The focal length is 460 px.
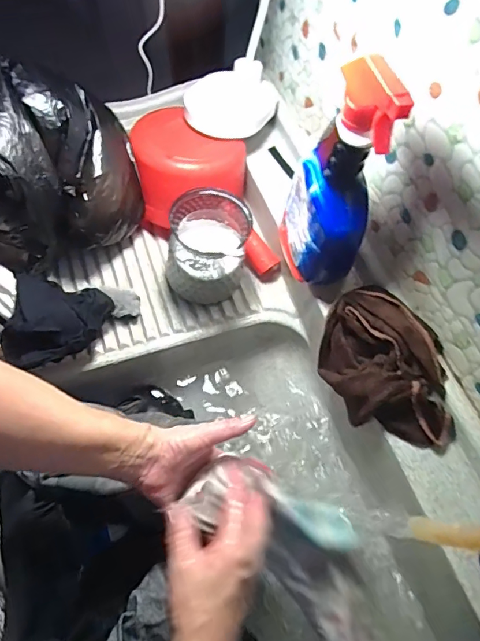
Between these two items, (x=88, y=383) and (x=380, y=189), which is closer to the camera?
(x=380, y=189)

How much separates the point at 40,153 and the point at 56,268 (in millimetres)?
176

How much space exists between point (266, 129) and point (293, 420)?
43.4 centimetres

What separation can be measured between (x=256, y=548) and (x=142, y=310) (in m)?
0.320

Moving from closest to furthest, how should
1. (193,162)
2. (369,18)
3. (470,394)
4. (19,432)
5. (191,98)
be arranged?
(19,432) < (369,18) < (470,394) < (193,162) < (191,98)

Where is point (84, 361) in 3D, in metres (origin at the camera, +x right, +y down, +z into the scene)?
(-0.199, 0.052, 0.579)

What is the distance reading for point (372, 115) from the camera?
38.1 cm

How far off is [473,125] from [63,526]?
1.883ft

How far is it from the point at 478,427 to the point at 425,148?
0.285 meters

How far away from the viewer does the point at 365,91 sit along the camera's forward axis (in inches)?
14.73

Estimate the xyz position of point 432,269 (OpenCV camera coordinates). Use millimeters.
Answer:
(203, -55, 492)

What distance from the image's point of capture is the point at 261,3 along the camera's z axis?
1.935ft

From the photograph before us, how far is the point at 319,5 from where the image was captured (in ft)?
1.707

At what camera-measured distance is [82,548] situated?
0.530 m

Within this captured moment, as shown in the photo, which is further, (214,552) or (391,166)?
(391,166)

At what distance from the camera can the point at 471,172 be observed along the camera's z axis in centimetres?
39.5

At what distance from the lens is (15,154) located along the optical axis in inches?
18.33

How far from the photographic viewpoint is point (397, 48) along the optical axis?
16.74 inches

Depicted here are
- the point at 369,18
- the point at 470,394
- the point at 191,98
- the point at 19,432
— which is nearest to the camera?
the point at 19,432

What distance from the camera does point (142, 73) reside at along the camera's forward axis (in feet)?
2.206

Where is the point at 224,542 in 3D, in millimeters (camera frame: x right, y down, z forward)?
(-13, 186, 398)

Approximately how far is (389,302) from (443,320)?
2.25 inches

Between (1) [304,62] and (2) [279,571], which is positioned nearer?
(2) [279,571]
